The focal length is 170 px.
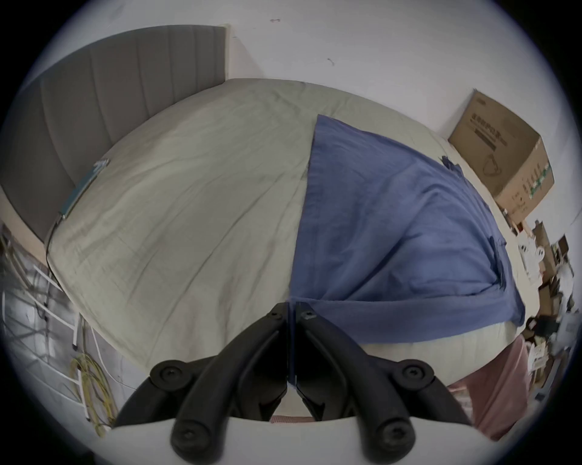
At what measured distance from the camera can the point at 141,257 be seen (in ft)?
0.43

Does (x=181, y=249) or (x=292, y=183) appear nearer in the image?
(x=181, y=249)

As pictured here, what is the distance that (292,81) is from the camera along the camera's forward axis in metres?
0.69

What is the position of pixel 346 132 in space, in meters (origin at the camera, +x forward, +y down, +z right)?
(0.323, -0.220, 0.119)

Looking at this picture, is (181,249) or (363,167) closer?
(181,249)

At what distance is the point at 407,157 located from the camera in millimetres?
313

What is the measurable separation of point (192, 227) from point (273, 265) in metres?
0.09

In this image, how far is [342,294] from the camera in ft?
0.46

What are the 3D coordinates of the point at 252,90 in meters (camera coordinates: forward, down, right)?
(0.496, -0.546, -0.147)

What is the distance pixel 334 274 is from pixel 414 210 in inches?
6.79

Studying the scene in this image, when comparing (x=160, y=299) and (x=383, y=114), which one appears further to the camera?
(x=383, y=114)

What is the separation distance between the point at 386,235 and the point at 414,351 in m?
0.13

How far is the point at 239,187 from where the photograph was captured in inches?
7.77

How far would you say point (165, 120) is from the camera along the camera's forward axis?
1.043ft

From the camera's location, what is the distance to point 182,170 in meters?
0.21

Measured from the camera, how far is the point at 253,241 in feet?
0.53

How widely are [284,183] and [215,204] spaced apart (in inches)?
3.42

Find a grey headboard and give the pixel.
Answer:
[110,103]
